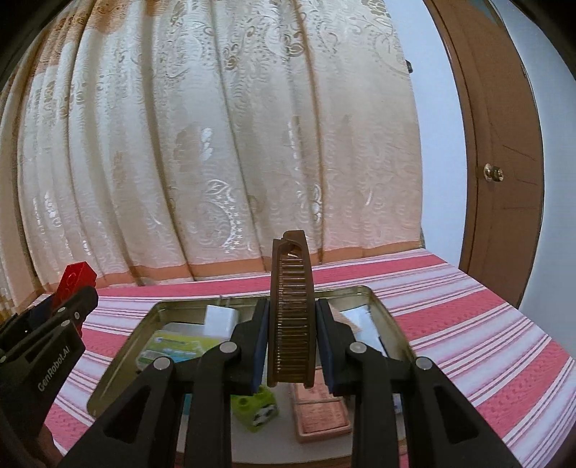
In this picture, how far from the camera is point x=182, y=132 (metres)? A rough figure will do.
0.32 metres
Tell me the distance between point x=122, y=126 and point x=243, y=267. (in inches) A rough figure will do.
15 inches
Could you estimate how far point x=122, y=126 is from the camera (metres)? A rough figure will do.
0.29 metres
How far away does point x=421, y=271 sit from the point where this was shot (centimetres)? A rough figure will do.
38 centimetres
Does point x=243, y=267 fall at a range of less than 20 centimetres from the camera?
no
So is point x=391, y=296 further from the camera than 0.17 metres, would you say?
yes
